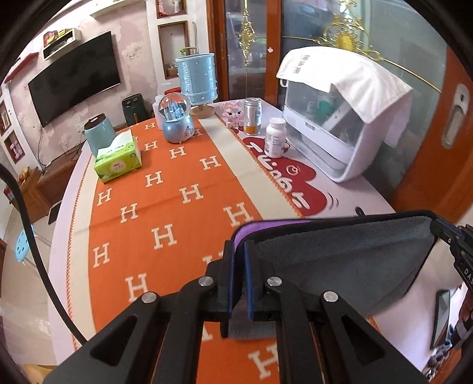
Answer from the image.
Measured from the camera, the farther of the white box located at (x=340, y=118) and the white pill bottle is the white pill bottle.
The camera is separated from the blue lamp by 20in.
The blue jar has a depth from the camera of 18in.
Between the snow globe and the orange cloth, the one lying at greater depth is the snow globe.
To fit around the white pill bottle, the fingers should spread 2in.
